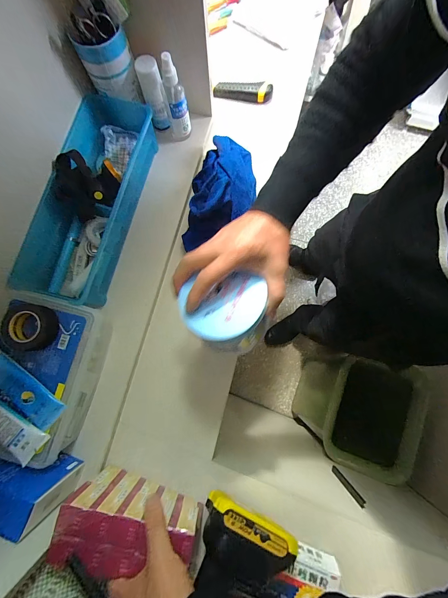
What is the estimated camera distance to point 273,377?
124.4 cm

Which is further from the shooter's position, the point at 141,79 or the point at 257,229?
the point at 141,79

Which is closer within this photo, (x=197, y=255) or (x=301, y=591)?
(x=197, y=255)

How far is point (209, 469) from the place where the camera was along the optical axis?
0.431m

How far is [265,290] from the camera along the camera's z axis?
302 millimetres

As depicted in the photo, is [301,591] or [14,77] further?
[14,77]

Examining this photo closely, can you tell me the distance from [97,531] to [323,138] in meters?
0.536

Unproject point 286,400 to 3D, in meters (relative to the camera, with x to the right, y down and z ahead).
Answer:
(0.292, 0.474, 1.223)

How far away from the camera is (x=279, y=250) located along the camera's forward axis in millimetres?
297

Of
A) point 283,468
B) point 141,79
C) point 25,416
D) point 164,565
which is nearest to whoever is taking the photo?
point 164,565

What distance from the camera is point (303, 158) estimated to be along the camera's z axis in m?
0.306

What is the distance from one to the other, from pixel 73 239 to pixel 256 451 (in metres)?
0.554

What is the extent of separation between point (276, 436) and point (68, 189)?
2.517ft

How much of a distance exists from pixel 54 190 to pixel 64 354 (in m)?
0.258

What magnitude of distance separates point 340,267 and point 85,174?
18.75 inches

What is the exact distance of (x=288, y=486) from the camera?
44.7 cm

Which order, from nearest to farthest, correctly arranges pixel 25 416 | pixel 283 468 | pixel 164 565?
pixel 164 565, pixel 25 416, pixel 283 468

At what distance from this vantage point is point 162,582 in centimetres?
25.1

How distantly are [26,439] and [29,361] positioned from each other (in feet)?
0.327

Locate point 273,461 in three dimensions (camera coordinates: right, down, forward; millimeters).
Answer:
(102, 332, 534)

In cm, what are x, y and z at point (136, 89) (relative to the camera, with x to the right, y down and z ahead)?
(-14.7, -35.3, 44.2)

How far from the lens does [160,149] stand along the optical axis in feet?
1.642

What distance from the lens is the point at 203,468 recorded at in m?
0.432
